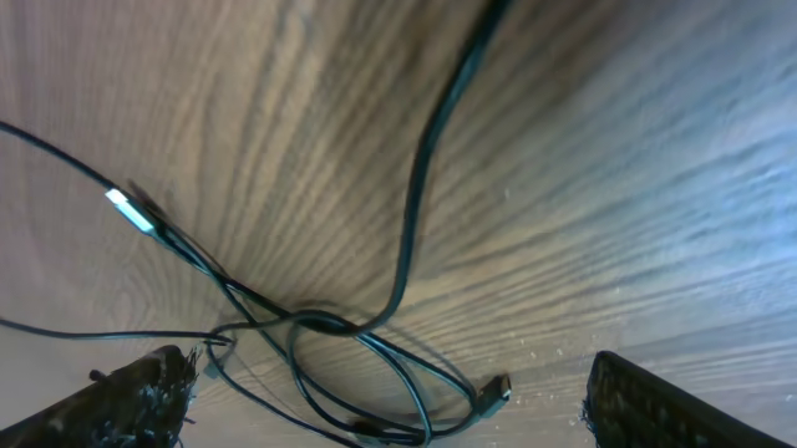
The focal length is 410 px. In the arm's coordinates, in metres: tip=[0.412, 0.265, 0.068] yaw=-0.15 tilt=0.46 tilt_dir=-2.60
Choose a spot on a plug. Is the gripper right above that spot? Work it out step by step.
Plug: pixel (492, 397)
Where the gripper would land: (468, 193)
Error right in the picture ≈ 0.029 m
Error up in the picture ≈ -0.121 m
Picture right, in the arm's axes = (cos(yaw), sin(yaw)) = (cos(-0.15), sin(-0.15)) = (0.989, -0.149)
Picture up, in the arm's axes = (-sin(yaw), cos(yaw)) = (0.149, 0.989)
Move = error right * picture right + error up * picture up = 0.029 * (0.989, -0.149) + (-0.121) * (0.149, 0.989) = (0.011, -0.124) m
New position = tip + move = (0.412, 0.265) + (0.011, -0.124) = (0.423, 0.141) m
Distance to move = sqrt(0.011^2 + (-0.124)^2) = 0.124 m
Lined up (within 0.02 m)? 0.124 >= 0.02, so no
